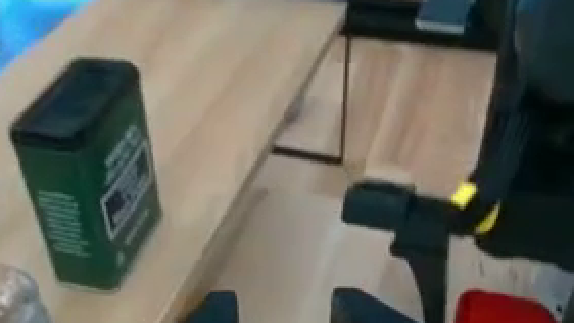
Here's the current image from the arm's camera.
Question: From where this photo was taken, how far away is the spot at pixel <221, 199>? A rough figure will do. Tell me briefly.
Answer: It's roughly 33 cm from the lens.

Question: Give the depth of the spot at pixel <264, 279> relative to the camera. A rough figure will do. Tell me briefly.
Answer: About 48 cm from the camera.

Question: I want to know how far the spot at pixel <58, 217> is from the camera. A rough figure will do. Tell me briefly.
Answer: The camera is 25 cm from the spot at pixel <58, 217>.

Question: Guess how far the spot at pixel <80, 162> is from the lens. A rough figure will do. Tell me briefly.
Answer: I'd say 23 cm.

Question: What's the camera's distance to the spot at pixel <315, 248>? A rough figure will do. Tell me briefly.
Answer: It's about 51 cm away.

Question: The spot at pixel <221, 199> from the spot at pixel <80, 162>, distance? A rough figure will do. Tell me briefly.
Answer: Straight line: 10 cm.

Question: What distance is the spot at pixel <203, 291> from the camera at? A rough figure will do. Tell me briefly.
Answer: Its depth is about 47 cm.

